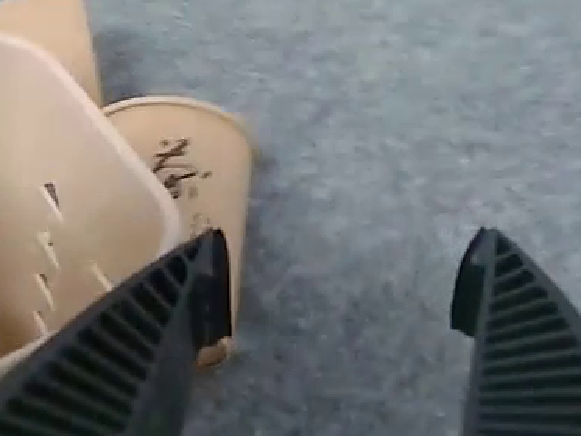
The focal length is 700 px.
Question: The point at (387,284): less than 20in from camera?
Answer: yep

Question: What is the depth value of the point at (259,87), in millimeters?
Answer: 426mm

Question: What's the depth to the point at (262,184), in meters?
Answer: 0.373m

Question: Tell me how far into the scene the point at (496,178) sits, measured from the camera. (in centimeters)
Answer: 40.5cm

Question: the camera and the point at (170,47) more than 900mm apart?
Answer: nope

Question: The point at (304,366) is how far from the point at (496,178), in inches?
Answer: 6.8in

